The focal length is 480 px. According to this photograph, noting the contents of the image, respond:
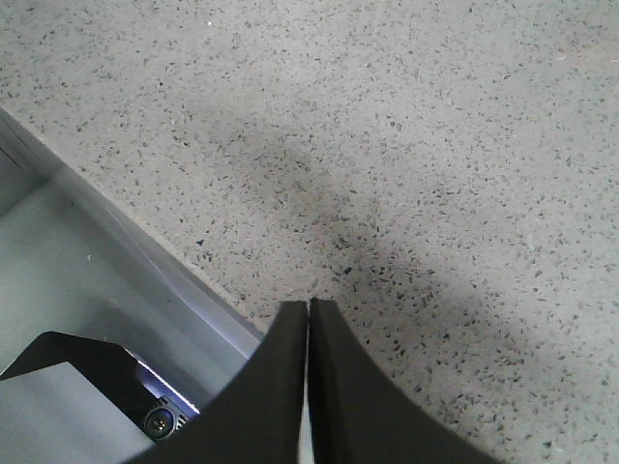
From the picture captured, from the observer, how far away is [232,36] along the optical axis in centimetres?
25.8

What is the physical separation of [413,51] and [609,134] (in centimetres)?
10.7

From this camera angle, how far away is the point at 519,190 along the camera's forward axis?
224mm

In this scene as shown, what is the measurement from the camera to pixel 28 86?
0.240m

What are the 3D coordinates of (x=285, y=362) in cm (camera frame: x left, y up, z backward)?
(0.4, -2.5, -8.4)

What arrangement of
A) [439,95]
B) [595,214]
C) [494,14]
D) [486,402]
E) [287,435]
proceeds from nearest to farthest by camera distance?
1. [287,435]
2. [486,402]
3. [595,214]
4. [439,95]
5. [494,14]

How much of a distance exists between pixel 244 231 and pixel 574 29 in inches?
8.56

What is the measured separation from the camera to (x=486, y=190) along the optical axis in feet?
0.734

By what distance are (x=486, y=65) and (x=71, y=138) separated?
0.703ft

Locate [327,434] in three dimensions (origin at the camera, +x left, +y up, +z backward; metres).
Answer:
(-0.003, -0.032, -0.071)

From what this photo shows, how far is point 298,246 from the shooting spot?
209 mm

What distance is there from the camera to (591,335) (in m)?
0.197

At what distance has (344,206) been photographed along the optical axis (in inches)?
8.58

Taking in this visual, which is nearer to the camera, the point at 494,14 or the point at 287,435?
the point at 287,435

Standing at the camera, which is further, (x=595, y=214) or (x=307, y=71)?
(x=307, y=71)

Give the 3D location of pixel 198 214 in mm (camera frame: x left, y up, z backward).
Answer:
(48, 3, -214)

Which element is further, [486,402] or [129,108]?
[129,108]

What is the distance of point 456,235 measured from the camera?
0.213m

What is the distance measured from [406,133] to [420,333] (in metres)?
0.098

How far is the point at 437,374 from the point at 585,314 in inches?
2.72

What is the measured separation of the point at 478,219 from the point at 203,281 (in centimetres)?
12.5

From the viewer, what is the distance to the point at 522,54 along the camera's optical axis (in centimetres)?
26.0

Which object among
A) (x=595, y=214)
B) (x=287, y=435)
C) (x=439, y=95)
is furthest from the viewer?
(x=439, y=95)
